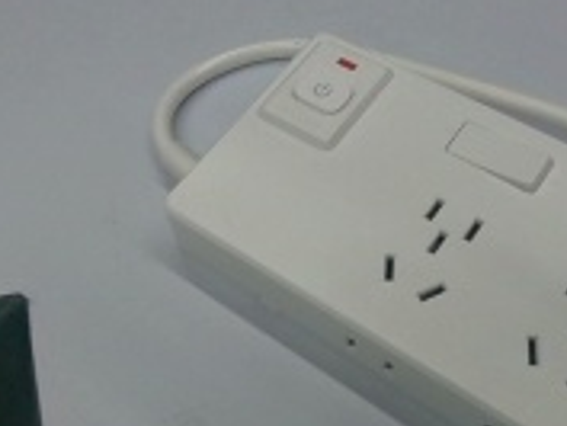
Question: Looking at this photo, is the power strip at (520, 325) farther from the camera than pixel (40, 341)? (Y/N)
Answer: N.

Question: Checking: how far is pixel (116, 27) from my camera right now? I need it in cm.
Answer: Approximately 29.2 centimeters.

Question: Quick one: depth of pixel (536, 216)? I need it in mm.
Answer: Approximately 197 millimeters.

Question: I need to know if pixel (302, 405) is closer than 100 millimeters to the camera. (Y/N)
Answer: N.

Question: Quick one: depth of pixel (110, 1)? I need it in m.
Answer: Approximately 0.301 meters.

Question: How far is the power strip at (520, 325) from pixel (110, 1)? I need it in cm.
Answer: Approximately 21.5 centimeters.

